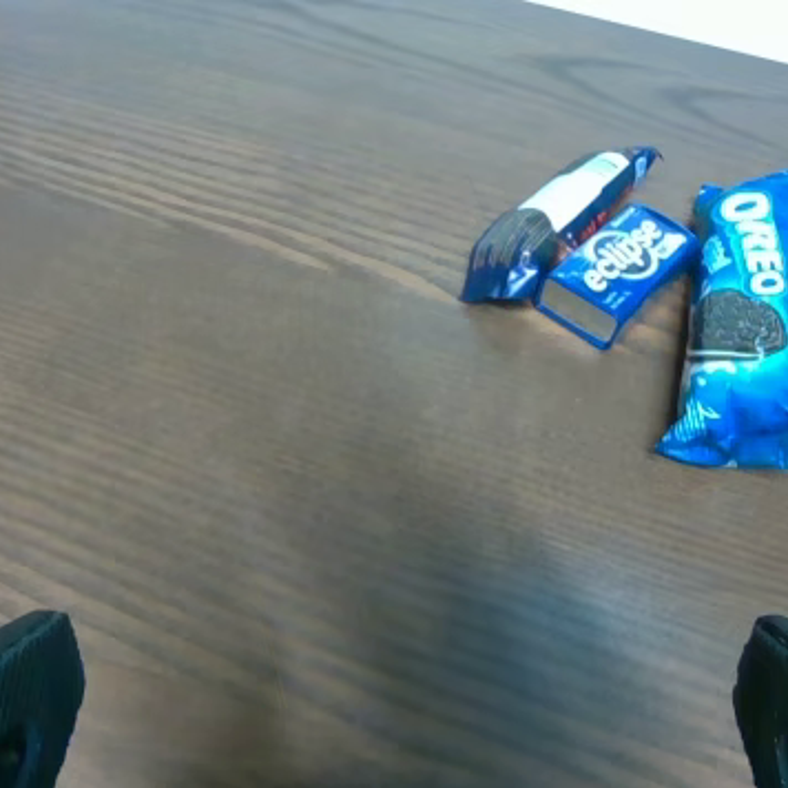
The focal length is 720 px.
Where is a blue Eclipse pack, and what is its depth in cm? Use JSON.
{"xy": [643, 246], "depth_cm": 31.7}
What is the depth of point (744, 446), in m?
0.259
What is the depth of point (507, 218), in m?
0.320
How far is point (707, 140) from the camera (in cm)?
43.4
